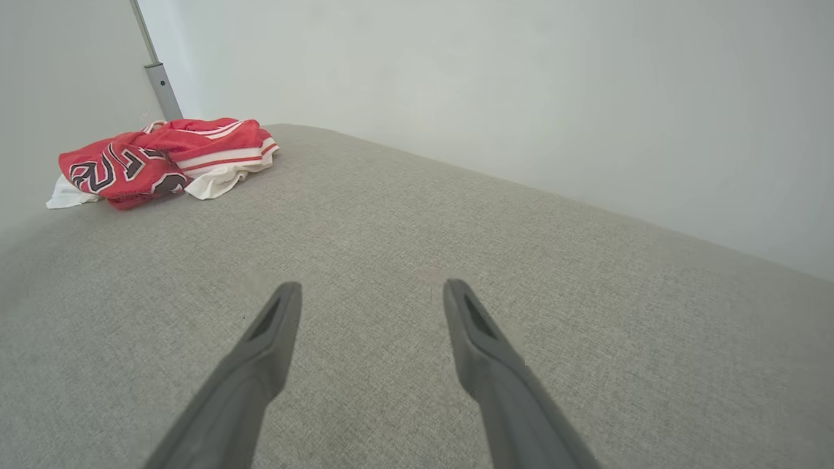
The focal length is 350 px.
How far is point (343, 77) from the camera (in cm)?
62.2
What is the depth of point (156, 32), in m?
0.865
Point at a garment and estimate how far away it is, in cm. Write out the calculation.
Position in the image: (185, 154)
Opposite edges: (64, 175), (277, 148)
Size in pixels = sqrt((277 - 64)^2 + (175 - 148)^2) = 215 px
Real size ≈ 20.8 cm
Depth = focal length * real size / size in pixels = 350 * 20.8 / 215 = 33.9 cm
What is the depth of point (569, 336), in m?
0.193
